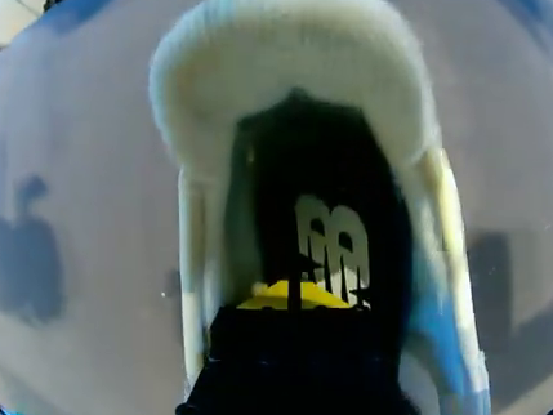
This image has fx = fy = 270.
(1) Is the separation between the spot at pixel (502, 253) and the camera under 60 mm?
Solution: No.
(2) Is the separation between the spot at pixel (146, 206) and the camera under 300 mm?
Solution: Yes.
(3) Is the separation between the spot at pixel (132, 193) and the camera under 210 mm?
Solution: Yes.
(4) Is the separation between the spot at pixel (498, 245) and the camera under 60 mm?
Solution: No.
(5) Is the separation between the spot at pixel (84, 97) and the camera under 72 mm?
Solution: No.
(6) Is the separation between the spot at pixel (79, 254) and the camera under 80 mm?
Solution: No.
